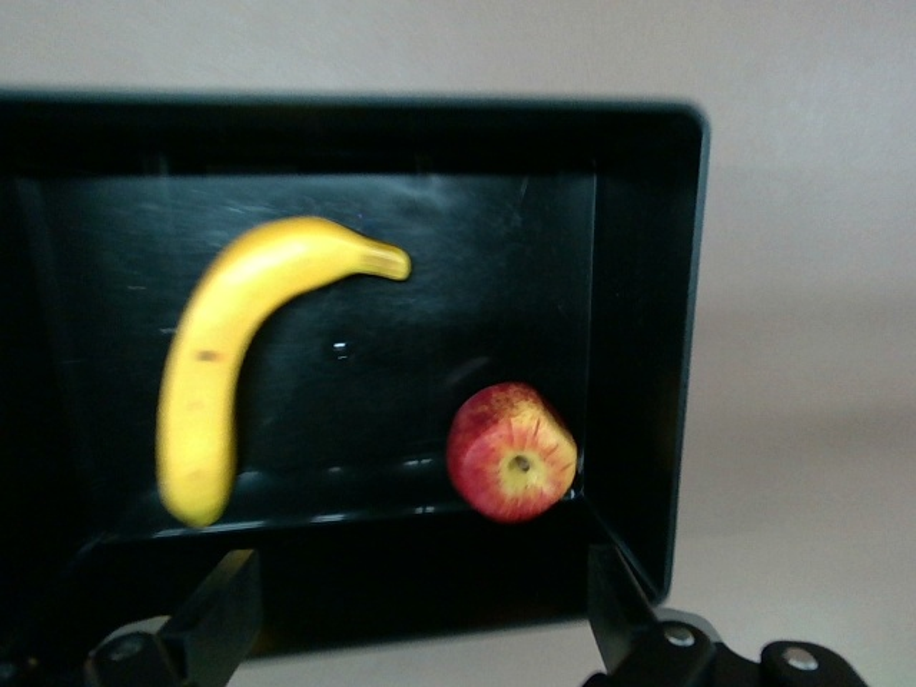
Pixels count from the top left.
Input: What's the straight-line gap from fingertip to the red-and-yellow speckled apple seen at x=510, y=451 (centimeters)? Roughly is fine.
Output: roughly 13 centimeters
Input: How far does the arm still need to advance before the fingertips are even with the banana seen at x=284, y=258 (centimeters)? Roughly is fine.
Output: The banana seen at x=284, y=258: 12 centimeters.
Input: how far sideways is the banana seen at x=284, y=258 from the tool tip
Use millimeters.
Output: About 78 millimeters to the left, I think.
